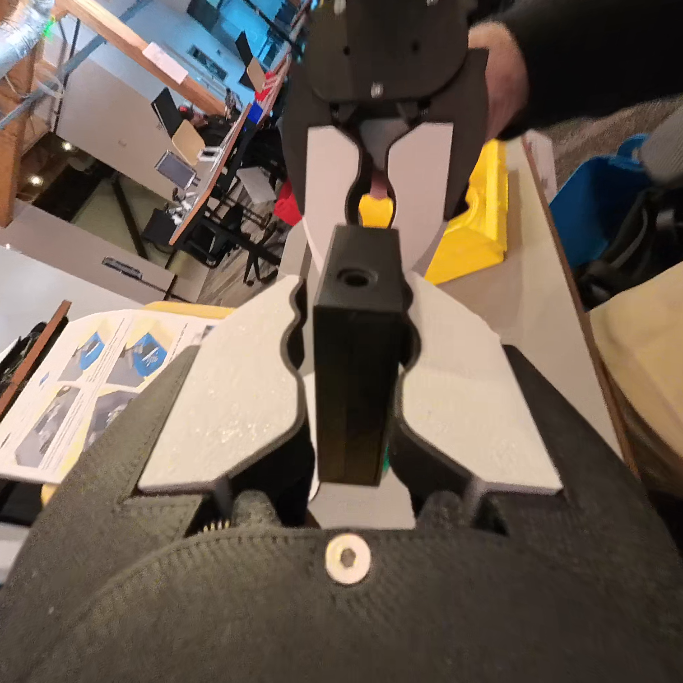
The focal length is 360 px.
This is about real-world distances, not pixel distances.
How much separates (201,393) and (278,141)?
4.113 m

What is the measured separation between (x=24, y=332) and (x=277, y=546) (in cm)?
520.9

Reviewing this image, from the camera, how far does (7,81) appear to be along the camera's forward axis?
164.10 inches

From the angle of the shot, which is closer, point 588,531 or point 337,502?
point 588,531

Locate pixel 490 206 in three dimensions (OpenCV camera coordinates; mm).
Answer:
(192, -175, 449)

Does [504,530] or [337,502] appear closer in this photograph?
[504,530]

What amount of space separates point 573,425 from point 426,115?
0.136m

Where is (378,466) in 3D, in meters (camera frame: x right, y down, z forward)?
(0.013, 0.043, 0.132)

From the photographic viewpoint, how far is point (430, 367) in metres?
0.086

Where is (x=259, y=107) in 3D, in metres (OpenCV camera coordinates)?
(-0.758, -2.172, 3.180)

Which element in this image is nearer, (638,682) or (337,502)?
(638,682)

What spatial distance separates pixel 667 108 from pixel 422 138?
4.863ft

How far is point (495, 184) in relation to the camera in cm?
45.7

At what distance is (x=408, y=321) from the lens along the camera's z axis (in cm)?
10.0

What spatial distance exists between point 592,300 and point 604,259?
111mm

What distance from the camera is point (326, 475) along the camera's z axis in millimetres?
137

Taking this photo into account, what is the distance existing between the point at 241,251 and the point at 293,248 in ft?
12.748

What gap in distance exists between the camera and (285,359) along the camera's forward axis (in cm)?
9.0

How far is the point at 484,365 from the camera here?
0.086 meters

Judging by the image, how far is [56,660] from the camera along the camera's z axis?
4.5 cm

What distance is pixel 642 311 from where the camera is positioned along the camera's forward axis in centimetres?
34.6
